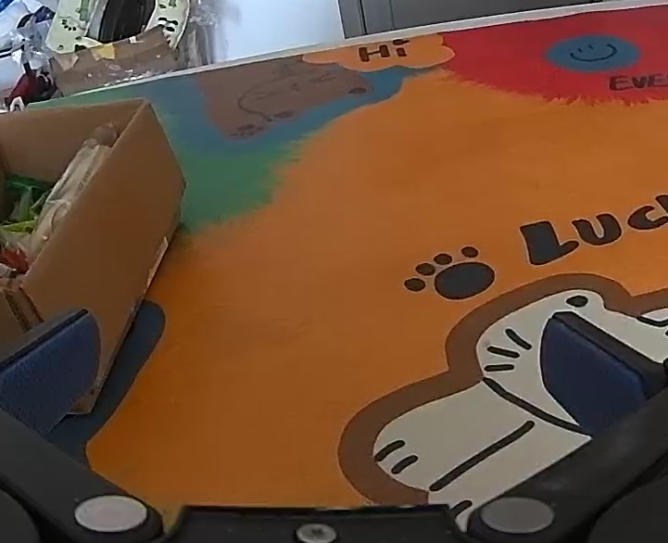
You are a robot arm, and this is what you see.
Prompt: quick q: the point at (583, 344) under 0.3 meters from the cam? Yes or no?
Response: Yes.

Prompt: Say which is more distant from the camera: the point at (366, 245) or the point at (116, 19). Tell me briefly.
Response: Probably the point at (116, 19).

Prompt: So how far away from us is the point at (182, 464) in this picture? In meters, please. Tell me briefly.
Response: That's 0.338 meters.

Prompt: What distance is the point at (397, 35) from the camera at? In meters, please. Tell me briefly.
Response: Around 0.722 meters.

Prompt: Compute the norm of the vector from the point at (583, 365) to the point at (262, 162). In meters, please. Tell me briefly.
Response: It's about 0.465 meters.

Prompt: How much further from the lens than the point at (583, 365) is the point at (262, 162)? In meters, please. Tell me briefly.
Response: Around 0.442 meters deeper.

